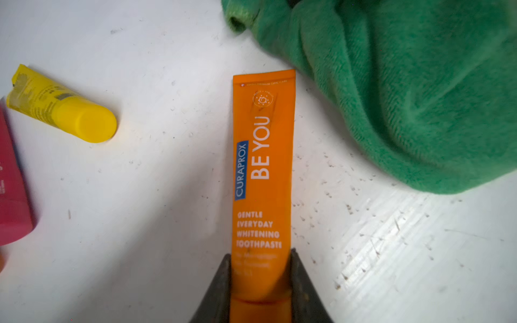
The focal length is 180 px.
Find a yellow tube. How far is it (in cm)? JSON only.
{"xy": [92, 125], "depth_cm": 13.7}
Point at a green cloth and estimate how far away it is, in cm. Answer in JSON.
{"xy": [413, 65], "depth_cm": 8.0}
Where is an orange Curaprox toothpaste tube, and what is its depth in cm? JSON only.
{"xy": [264, 93], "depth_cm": 11.8}
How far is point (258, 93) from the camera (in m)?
0.119
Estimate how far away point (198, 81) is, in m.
0.143
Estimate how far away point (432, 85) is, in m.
0.077
